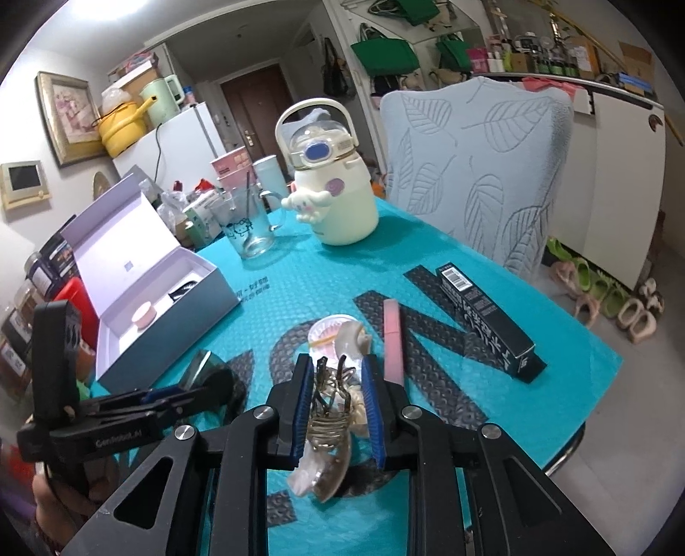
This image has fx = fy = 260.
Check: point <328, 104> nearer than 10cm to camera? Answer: no
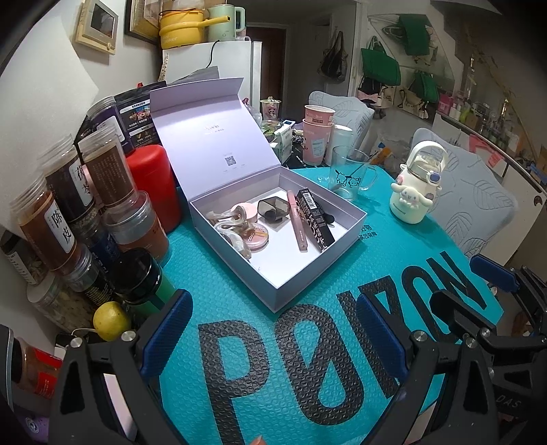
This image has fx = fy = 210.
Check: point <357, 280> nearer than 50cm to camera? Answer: yes
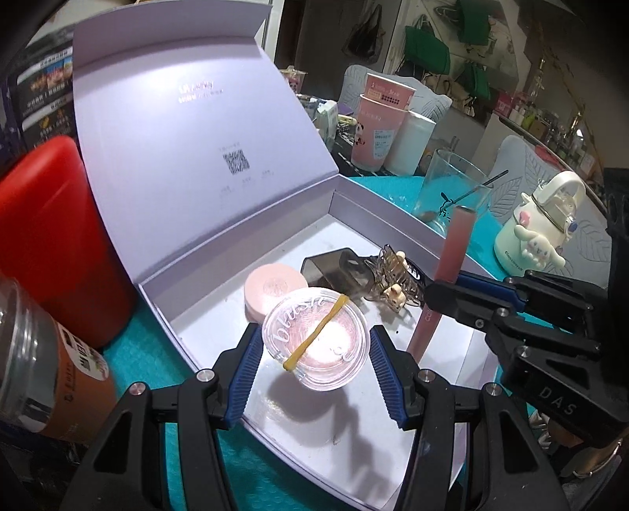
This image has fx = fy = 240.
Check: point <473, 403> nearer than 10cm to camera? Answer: yes
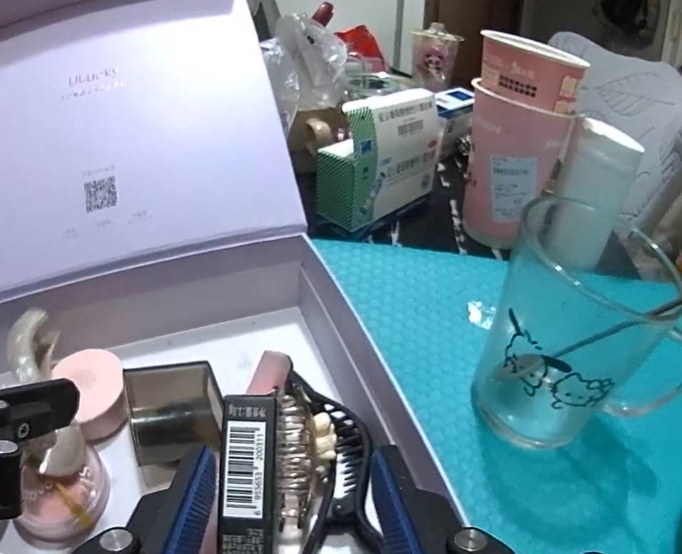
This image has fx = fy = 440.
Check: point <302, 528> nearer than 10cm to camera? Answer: no
